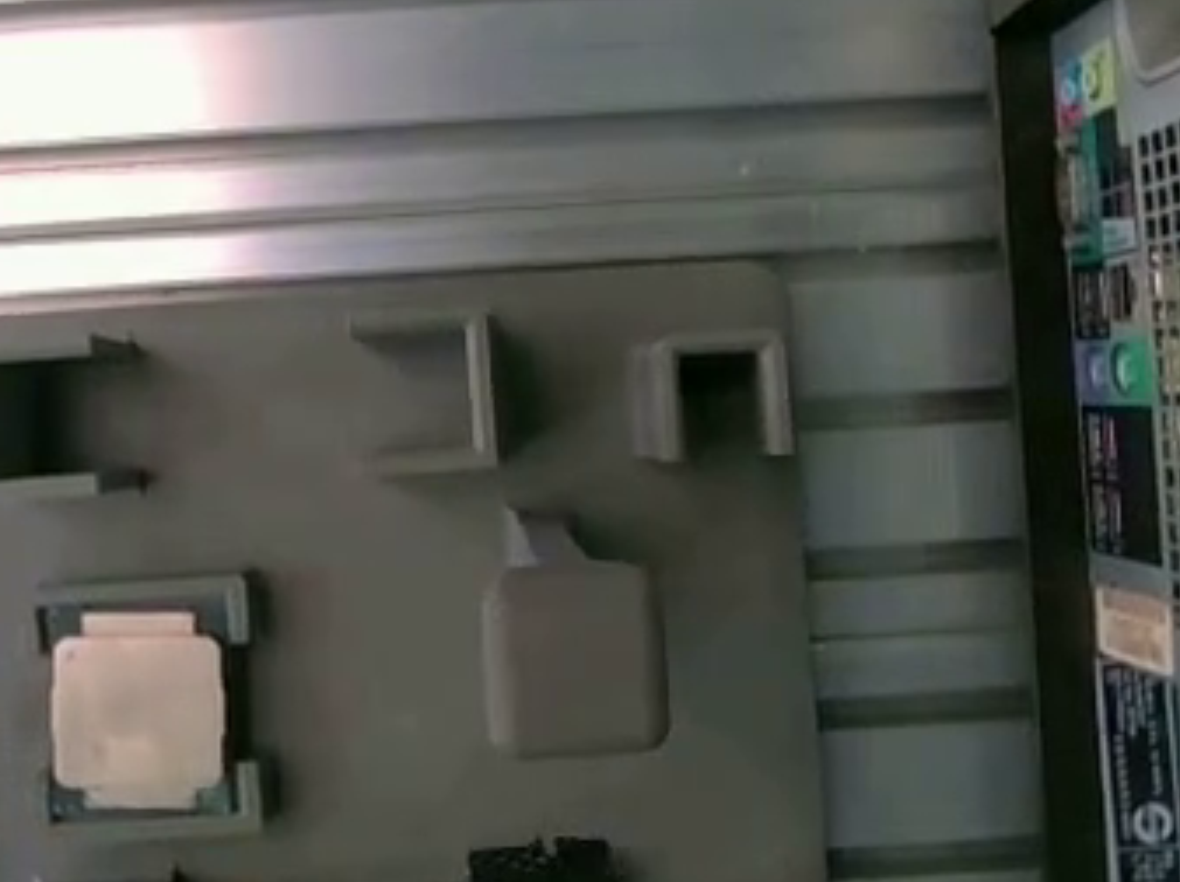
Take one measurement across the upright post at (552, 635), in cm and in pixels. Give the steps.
Real size ≈ 2.8 cm
Opposite edges: (484, 635), (660, 635)
Size in the image = 660 − 484 = 176 px
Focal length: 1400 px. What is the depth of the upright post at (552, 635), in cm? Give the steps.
Depth = focal length × real size / size in the image = 1400 × 2.8 / 176 = 22.3 cm
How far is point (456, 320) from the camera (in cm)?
32.7
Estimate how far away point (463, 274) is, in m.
0.37
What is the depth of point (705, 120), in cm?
37.3
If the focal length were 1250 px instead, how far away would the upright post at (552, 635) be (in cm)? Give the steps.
Depth = focal length × real size / size in the image = 1250 × 2.8 / 176 = 19.9 cm
